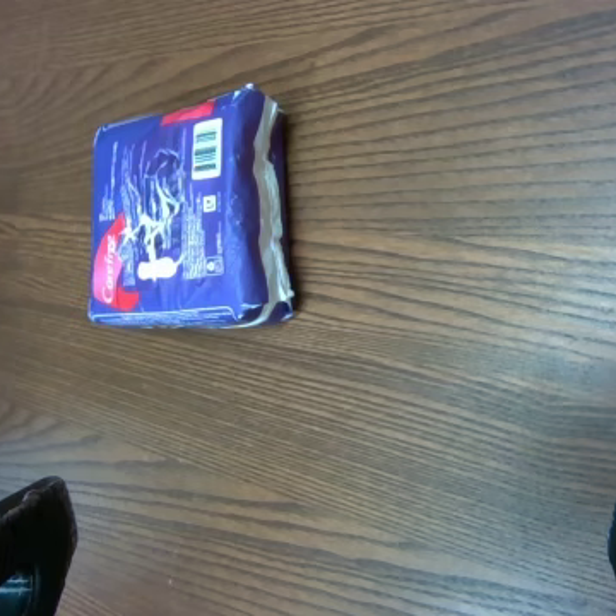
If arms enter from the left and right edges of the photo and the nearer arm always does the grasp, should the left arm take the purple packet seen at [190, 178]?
yes

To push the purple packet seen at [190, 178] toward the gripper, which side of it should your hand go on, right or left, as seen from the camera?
left

